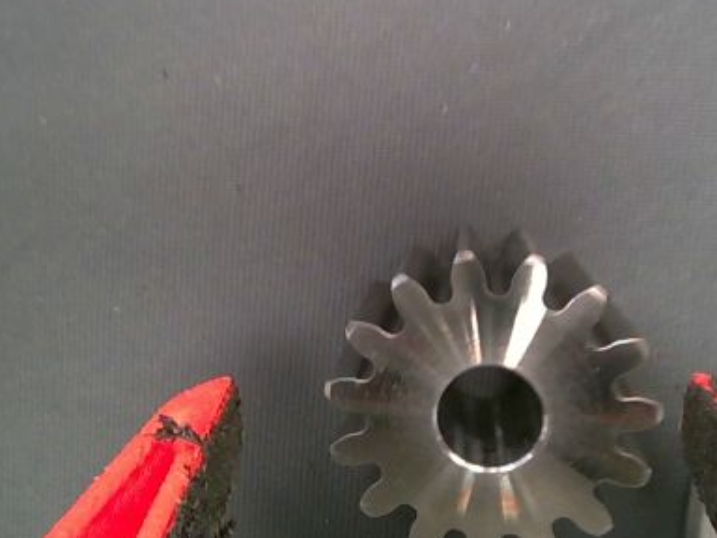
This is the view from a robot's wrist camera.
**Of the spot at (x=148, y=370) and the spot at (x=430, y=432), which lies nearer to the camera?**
the spot at (x=430, y=432)

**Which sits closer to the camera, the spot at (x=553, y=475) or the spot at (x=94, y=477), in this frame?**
the spot at (x=553, y=475)

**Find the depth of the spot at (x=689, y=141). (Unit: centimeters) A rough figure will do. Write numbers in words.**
twelve centimetres

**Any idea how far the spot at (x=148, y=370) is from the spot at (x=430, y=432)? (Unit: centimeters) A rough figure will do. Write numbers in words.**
seven centimetres

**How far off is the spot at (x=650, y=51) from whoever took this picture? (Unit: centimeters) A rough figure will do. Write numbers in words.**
twelve centimetres

